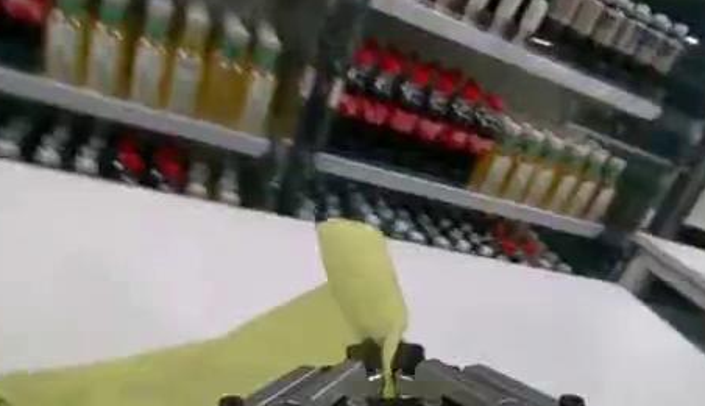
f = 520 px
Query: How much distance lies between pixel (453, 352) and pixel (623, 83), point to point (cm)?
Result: approx. 115.6cm
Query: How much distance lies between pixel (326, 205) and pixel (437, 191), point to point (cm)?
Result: approx. 28.0cm
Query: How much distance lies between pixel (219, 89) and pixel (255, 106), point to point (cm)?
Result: approx. 7.9cm
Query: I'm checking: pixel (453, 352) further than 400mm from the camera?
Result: yes
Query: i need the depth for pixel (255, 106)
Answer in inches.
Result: approx. 42.6in
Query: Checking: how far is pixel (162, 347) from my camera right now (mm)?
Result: approx. 361mm
